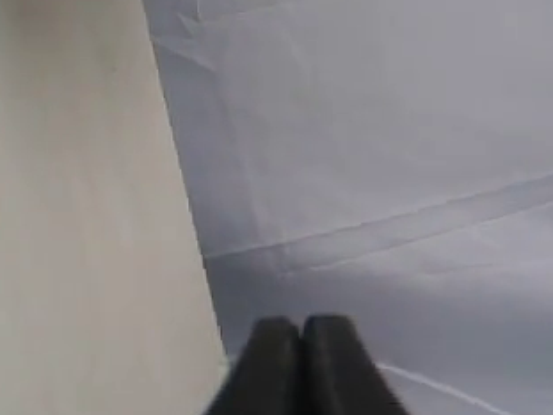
Operator: quick q: pixel (4, 373) under 62 cm from the cam?
Robot: yes
Operator: I want to know how far pixel (93, 367) is from the camera. [cm] Roughly is fine. Reply in plain English.
Robot: Roughly 51 cm.
Operator: Distance, pixel (25, 182) to pixel (153, 357)? [cm] Roughly is fine. Reply in plain English.
Robot: Best guess: 19 cm.
Operator: Along the viewing direction, how far away is pixel (544, 218)? [cm] Roughly is fine. Reply in plain English.
Robot: Maybe 80 cm.
Operator: For pixel (249, 29) and pixel (25, 182), which is farther from the camera? Reply in plain English.
Robot: Pixel (249, 29) is the farther one.
